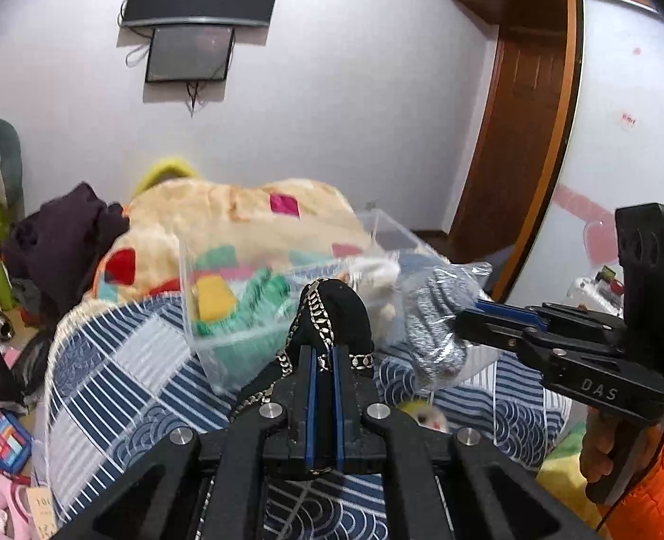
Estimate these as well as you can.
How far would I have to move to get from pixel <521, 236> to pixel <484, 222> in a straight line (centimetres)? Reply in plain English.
91.4 centimetres or so.

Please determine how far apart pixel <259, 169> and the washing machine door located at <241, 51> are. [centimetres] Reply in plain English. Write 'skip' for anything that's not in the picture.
skip

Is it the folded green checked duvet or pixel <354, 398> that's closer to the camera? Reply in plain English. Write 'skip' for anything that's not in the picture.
skip

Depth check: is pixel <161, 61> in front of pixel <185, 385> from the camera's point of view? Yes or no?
No.

